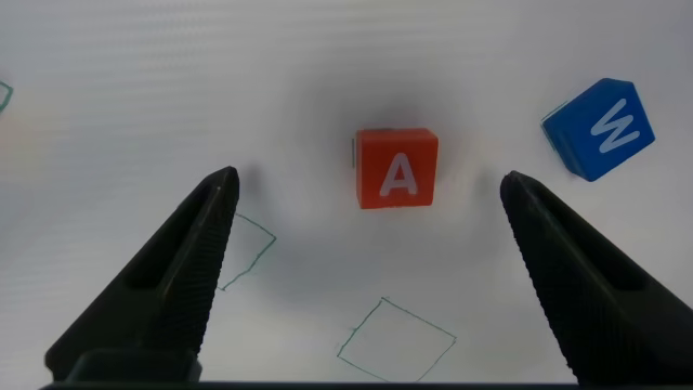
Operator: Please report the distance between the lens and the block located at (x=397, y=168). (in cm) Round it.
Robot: Roughly 13 cm from the viewpoint.
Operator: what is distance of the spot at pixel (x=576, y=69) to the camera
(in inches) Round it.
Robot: 6 in or so.
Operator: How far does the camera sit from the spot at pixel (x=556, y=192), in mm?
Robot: Roughly 165 mm from the viewpoint.
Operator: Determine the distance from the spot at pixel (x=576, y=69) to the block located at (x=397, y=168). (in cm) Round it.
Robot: About 9 cm, straight-line.
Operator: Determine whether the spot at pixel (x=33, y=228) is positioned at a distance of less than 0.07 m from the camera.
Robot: no
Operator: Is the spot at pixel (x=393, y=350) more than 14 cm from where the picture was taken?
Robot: yes
